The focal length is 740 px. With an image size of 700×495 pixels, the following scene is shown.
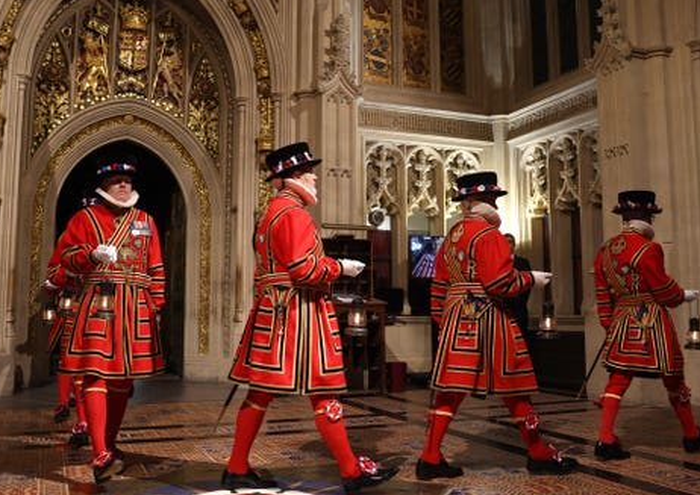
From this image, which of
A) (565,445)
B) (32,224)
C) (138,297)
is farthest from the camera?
(32,224)

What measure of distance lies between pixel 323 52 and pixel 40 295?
15.7ft

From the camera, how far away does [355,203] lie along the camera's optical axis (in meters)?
9.67

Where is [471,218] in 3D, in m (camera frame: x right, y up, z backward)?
(0.68, 0.16, -4.07)

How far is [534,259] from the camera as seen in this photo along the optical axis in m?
11.0

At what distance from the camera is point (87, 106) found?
1004cm

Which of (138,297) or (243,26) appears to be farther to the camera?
(243,26)

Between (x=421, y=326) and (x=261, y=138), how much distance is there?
3.46 meters

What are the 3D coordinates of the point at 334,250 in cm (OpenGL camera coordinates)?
(-19, -4, -905)

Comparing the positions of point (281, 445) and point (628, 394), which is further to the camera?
point (628, 394)

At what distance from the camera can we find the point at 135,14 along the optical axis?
34.3 ft

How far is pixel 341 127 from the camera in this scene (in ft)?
31.7

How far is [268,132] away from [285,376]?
688 centimetres

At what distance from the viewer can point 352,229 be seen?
30.7 ft

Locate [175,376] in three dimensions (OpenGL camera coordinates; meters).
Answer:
(-2.62, -1.93, -11.31)

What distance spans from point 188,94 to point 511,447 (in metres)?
7.52

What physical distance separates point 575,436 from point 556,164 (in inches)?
239

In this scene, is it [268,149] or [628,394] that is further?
[268,149]

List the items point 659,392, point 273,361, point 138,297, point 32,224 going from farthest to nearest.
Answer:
point 32,224, point 659,392, point 138,297, point 273,361

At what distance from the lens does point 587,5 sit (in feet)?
34.6

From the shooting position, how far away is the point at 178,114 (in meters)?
10.6

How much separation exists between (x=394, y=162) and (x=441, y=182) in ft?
2.66

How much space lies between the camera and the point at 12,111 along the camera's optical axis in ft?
28.9
